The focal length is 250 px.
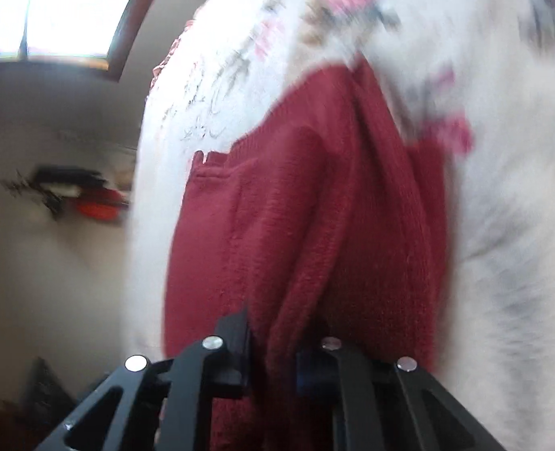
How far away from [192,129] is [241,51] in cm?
21.0

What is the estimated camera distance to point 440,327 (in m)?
0.093

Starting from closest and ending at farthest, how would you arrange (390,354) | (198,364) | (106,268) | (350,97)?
(198,364), (390,354), (350,97), (106,268)

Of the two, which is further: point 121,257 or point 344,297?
point 121,257

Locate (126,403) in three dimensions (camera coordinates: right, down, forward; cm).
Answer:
(-4.2, 4.9, 4.6)

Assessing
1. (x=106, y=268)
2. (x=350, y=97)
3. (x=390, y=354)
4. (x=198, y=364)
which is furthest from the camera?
(x=106, y=268)

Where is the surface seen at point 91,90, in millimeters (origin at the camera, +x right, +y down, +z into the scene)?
(-1674, -1261, 1530)

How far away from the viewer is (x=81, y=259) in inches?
73.80

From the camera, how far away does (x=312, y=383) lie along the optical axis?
0.218 feet

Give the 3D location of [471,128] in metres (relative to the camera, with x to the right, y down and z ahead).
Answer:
(0.100, -0.051, 0.092)

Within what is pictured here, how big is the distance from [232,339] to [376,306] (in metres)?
0.062

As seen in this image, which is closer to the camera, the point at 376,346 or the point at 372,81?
the point at 376,346

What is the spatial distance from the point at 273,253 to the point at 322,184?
1.46 inches

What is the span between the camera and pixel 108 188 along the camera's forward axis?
75.47 inches

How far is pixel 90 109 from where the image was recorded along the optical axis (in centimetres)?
173.0

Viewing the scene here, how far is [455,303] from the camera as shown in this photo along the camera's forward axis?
92 millimetres

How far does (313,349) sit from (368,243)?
5.0 centimetres

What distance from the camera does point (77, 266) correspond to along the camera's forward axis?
1830mm

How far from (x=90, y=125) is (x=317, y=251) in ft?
9.557

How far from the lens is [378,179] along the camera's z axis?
0.111m

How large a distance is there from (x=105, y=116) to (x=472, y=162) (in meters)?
2.805

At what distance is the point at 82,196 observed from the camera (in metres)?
1.761
